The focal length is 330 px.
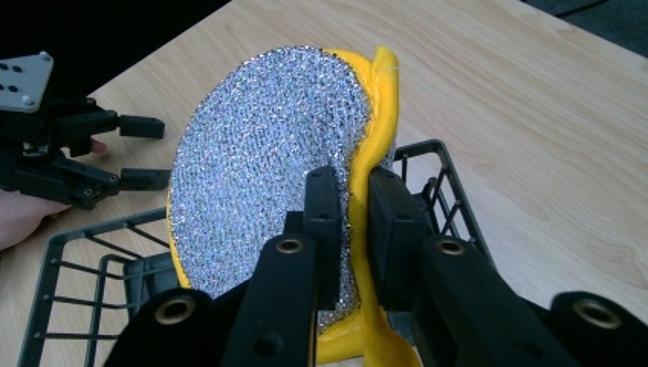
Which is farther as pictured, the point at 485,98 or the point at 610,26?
the point at 610,26

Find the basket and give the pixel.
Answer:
(84,265)

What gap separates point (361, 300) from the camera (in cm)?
9.5

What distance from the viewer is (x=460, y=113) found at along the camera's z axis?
0.30 metres

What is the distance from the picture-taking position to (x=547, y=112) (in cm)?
28.5

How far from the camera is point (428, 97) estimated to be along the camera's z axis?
31.3 cm

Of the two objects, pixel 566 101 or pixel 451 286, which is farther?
pixel 566 101

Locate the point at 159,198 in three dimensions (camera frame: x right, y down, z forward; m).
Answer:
(-0.157, 0.014, 0.317)

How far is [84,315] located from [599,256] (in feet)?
1.31

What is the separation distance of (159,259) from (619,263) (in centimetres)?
32.4

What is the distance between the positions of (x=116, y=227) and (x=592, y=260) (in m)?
0.31

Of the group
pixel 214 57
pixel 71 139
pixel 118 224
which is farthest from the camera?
pixel 214 57

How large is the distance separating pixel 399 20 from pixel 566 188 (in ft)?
0.78

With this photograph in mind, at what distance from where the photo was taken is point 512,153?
27.4 centimetres

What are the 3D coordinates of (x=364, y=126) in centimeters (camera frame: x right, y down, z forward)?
(1.2, -1.7, 9.8)

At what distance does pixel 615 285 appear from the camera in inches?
8.66

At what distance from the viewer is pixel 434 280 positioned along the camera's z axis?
0.06 metres

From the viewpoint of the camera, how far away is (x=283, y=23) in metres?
0.39
